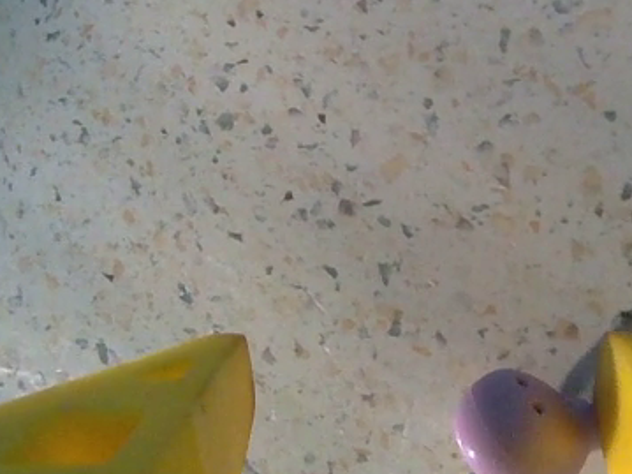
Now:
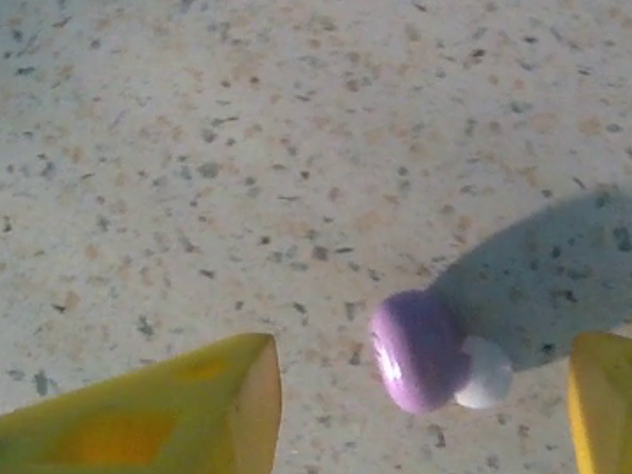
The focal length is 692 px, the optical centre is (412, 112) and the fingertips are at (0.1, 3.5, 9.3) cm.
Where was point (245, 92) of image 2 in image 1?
[252, 29]
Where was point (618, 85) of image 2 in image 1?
out of view
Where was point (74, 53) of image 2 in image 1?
[92, 11]
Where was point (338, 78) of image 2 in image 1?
out of view
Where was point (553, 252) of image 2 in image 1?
[623, 192]
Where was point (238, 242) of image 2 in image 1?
[261, 199]
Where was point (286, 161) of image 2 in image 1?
[300, 103]
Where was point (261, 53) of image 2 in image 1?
out of view
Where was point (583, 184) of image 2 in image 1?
out of view
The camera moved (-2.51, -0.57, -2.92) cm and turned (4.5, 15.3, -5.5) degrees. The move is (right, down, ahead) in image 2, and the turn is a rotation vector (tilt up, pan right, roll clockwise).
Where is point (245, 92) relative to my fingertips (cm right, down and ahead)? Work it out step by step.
Match in image 1: (252, 29)
Lens distortion: small
Corrected for the turn = (252, 29) rotated by (-4.5, -15.3, 5.5) degrees = (49, 52)
Disparity in x = 49 - 245 = -196 px
Pixels from centre = 49 - 412 = -363 px
Depth = (focal length * move right - pixels from centre * move ahead) / disparity = (692 * (-2.51) - (-363) * (-2.92)) / (-196) = (-1736.92 - 1059.96) / (-196) = -2796.88 / (-196) = 14.3 cm
Right of the camera = (x - centre x) * depth / focal length = (245 - 412) * 14.3 / 692 = -3.5 cm
Down from the camera = (y - centre y) * depth / focal length = (92 - 112) * 14.3 / 692 = -0.4 cm
From the fingertips = (right, down, depth) - fingertips = (-3.5, -0.4, 14.3) - (0.1, 3.5, 9.3) = (-3.6, -3.9, 5.0) cm
Between the fingers? no
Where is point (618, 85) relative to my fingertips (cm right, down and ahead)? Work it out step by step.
Match in image 1: out of view, so can't triangulate
Estimated depth: about 13.2 cm
Right of the camera = (x - centre x) * depth / focal length = (618 - 412) * 13.2 / 692 = 3.9 cm
Down from the camera = (y - centre y) * depth / focal length = (85 - 112) * 13.2 / 692 = -0.5 cm
From the fingertips = (right, down, depth) - fingertips = (3.9, -0.5, 13.2) - (0.1, 3.5, 9.3) = (3.8, -4.0, 3.9) cm
Between the fingers? no
